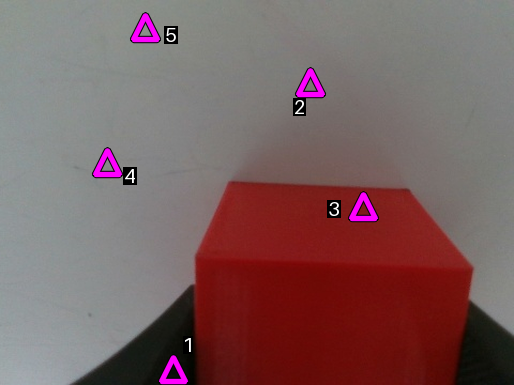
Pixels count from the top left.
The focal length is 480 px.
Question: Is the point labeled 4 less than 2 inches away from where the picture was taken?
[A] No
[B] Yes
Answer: [A] No

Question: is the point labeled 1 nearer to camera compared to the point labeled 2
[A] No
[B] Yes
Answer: [B] Yes

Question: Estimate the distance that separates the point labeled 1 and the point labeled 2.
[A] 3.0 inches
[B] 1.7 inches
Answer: [A] 3.0 inches

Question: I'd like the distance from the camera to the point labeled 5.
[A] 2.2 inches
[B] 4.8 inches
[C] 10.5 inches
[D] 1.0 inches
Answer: [B] 4.8 inches

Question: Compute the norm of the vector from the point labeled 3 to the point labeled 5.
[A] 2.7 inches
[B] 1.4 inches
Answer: [A] 2.7 inches

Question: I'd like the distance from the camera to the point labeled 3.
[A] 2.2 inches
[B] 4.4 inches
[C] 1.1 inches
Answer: [B] 4.4 inches

